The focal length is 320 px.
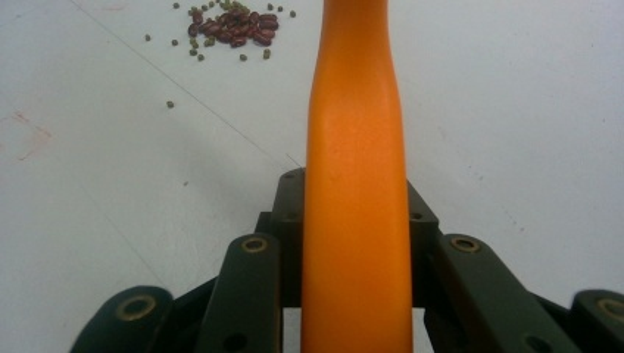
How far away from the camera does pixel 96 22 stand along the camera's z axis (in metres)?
0.28

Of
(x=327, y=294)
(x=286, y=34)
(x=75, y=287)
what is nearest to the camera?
(x=327, y=294)

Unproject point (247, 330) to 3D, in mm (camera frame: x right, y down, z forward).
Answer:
(-10, 24, 50)

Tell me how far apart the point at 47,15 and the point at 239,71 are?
19.6 centimetres

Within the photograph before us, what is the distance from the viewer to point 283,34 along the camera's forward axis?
0.26m

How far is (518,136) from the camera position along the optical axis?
0.668ft

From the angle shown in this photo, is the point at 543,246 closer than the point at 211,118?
Yes

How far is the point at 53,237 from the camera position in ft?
0.59

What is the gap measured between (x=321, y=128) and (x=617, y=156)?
218 mm

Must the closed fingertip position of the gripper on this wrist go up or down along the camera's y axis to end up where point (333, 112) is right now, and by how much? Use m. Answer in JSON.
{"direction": "up", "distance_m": 0.022}

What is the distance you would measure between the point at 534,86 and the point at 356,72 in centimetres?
20.9

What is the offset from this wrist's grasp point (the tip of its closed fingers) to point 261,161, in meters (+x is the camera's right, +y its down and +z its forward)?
(-0.040, -0.016, 0.089)

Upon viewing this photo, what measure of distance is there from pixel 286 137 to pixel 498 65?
0.17 m

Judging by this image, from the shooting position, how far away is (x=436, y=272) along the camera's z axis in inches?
2.87

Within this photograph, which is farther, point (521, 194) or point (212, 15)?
point (212, 15)

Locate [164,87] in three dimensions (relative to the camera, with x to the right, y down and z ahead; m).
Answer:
(-0.108, -0.065, 0.235)

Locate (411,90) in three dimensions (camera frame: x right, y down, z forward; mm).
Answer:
(70, -60, 225)

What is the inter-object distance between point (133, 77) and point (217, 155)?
0.342 feet

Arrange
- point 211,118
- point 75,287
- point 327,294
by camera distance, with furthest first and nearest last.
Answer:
point 211,118, point 75,287, point 327,294

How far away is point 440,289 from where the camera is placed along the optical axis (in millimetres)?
71

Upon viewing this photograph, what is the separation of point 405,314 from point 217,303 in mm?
37

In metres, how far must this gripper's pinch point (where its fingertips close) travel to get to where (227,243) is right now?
0.09

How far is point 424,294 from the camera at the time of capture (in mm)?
77

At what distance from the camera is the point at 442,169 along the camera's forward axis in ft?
0.64

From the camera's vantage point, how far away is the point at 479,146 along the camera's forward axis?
20.1 cm

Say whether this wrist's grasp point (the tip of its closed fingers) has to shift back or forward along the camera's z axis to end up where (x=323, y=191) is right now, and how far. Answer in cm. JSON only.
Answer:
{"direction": "back", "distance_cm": 4.1}
